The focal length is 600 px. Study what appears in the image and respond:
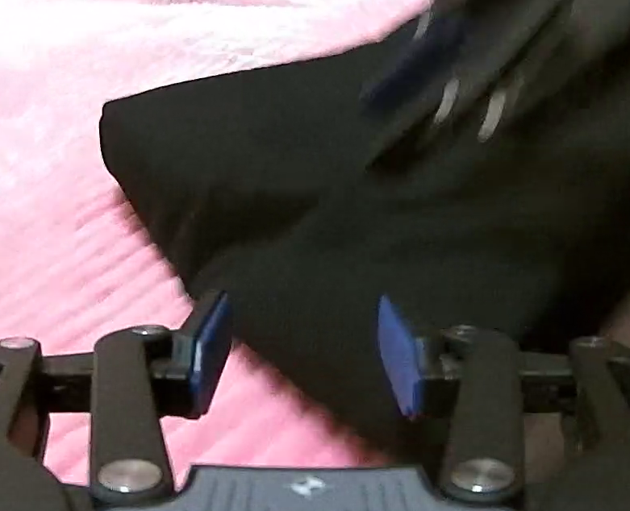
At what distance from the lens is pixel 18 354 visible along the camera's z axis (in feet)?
0.295

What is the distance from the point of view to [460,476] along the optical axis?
2.55 inches

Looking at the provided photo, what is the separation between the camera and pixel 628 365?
3.44 inches

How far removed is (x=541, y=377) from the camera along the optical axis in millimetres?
91

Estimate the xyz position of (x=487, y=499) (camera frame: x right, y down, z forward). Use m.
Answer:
(0.019, 0.028, 0.061)

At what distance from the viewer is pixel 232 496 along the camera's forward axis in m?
0.063

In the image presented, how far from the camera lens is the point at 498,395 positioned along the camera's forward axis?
0.083 m

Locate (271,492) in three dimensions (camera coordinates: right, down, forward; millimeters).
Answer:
(-5, 27, 63)

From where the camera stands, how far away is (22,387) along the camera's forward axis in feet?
0.264

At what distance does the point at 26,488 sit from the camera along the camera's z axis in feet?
0.189

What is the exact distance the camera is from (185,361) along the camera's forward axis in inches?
4.01
